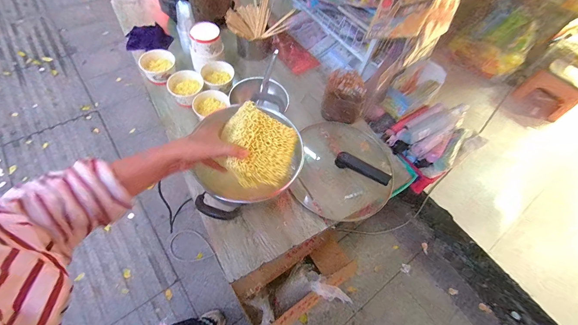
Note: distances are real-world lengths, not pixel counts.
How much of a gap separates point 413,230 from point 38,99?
8.274 ft

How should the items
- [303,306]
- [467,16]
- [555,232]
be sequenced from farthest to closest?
[467,16] → [555,232] → [303,306]

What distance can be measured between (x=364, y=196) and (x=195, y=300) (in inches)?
39.26

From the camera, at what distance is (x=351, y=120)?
0.880m

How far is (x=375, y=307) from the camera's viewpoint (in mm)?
1328

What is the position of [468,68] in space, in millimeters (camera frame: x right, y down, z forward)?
(1356, -709, 1987)

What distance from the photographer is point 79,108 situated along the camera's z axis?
1.712 meters

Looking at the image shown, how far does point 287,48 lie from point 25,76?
203.3cm

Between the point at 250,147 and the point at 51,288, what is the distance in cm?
27.3

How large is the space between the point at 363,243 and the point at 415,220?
1.060 ft

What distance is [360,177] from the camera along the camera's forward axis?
771 mm

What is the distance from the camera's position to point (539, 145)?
184.4 cm

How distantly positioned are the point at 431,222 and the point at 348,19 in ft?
4.009

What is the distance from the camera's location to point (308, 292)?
3.186ft

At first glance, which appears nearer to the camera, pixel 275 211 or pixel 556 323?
pixel 275 211

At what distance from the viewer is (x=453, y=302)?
142.5 centimetres

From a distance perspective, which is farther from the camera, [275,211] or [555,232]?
[555,232]

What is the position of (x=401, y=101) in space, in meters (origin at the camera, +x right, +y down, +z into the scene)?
(0.436, -0.238, 1.018)

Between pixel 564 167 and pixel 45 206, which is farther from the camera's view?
pixel 564 167

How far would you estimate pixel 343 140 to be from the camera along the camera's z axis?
33.80 inches

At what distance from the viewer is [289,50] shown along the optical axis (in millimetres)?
1004

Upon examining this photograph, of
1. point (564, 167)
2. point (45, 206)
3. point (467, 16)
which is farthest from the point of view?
point (467, 16)

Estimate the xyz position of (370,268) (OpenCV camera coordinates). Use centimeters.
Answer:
(42.8, 56.0, 138.9)
